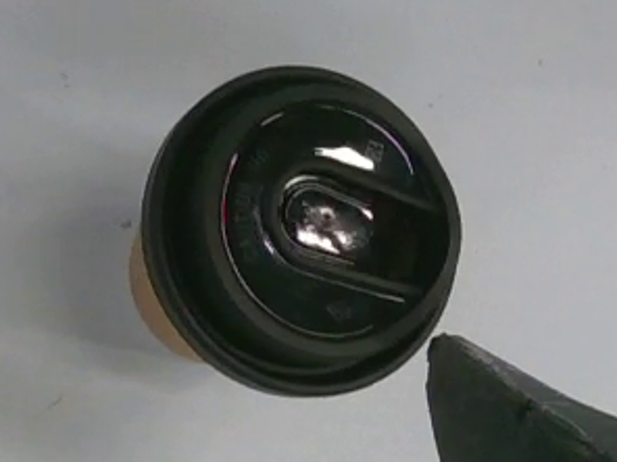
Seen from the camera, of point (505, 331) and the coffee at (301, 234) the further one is point (505, 331).
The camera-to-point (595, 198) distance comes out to 386 mm.
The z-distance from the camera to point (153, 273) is 202 mm.
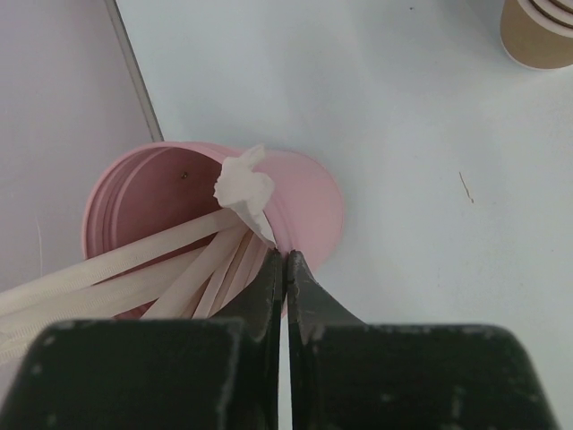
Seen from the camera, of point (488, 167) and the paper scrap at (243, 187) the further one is point (488, 167).
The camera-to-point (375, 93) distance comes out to 282 mm.
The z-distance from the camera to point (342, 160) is 295 mm.
